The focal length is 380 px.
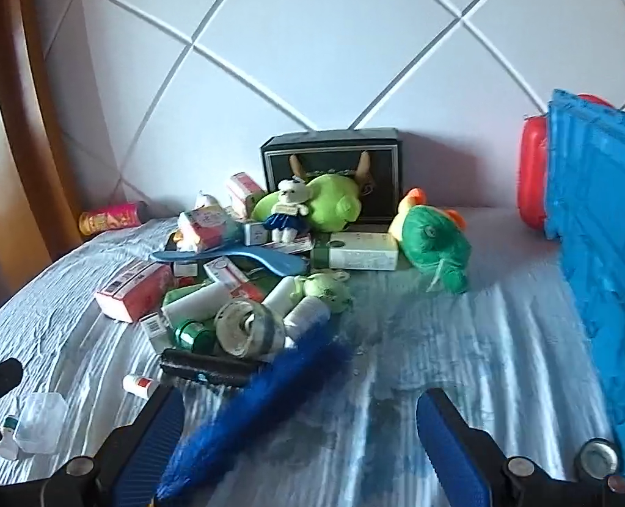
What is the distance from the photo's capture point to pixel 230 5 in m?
0.698

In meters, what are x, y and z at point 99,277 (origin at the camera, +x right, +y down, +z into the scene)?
(-0.454, 0.043, 0.714)

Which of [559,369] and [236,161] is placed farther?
[236,161]

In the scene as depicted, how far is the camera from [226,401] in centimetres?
40.7

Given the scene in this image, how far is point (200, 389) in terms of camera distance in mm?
427

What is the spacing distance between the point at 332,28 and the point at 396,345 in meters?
0.653

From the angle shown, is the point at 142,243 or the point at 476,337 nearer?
the point at 476,337

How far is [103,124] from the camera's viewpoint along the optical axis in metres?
0.872

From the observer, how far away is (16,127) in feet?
2.514

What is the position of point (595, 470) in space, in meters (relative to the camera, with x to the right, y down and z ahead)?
(0.289, 0.205, 0.247)

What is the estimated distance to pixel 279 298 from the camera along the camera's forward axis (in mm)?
515

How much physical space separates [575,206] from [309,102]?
594mm

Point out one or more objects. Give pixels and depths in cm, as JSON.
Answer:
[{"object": "blue brush", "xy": [249, 417], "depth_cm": 36.3}, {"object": "red container", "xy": [532, 172], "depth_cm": 63.1}, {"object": "green plush fish", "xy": [438, 248], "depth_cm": 51.9}]

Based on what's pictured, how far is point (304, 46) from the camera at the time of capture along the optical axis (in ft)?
2.407

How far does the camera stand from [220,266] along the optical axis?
2.009ft

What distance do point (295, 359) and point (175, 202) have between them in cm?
69.8

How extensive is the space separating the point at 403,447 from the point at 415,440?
1.5cm

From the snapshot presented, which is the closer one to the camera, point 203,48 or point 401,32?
point 401,32
